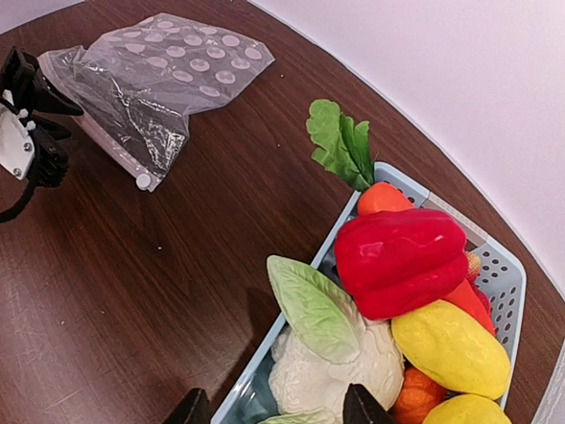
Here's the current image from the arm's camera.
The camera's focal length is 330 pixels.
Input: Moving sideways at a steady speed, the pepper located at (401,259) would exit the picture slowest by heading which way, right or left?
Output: left
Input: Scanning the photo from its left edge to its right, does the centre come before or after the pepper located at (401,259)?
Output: before
